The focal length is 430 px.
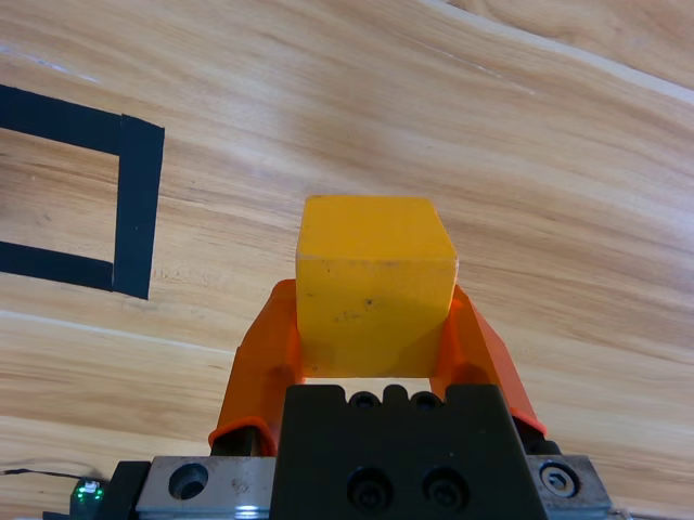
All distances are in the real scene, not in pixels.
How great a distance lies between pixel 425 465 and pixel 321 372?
0.202 ft

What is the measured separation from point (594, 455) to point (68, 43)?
1.479 ft

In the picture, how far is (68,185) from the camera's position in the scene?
0.698ft

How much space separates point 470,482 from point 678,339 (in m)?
0.314

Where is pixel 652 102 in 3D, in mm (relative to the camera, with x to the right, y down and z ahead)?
(154, -84, 211)

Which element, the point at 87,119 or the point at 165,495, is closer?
the point at 165,495

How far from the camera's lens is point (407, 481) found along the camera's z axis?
65 millimetres

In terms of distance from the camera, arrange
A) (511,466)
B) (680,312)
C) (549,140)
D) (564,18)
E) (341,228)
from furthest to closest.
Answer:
(680,312), (549,140), (564,18), (341,228), (511,466)

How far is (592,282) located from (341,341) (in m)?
0.213

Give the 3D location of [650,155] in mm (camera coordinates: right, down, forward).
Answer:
(163, -61, 225)

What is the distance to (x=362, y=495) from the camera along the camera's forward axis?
0.067 meters

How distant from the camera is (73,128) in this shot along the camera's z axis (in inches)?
7.86

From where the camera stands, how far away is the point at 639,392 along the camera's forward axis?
319 millimetres

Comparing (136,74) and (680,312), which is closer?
(136,74)

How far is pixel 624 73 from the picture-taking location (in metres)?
0.203

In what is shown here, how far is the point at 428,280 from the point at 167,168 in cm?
16.0

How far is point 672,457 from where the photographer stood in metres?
0.364

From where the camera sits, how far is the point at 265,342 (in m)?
0.110

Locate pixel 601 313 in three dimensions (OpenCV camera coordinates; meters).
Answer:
(0.168, 0.029, 0.277)

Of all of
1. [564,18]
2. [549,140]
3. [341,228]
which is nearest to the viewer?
[341,228]

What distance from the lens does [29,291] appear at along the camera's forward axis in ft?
0.791

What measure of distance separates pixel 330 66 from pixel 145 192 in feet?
0.368

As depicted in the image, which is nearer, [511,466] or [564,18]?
[511,466]
